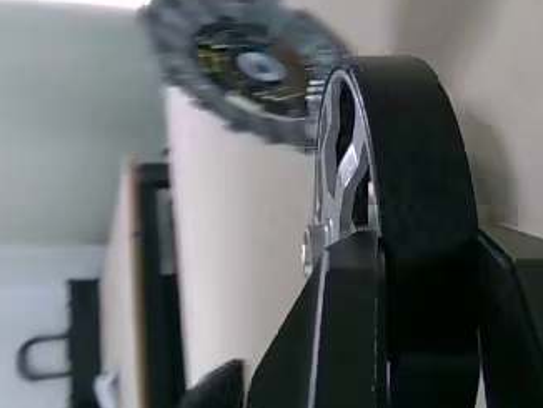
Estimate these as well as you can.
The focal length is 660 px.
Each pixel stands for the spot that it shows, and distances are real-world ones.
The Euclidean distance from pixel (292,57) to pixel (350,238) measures 15.3 centimeters.
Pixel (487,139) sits 21.6 centimeters from the camera.
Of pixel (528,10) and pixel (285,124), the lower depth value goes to pixel (528,10).
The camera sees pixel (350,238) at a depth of 8.9 centimeters.
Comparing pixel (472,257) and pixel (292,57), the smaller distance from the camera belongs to pixel (472,257).
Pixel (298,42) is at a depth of 22.2 centimeters.
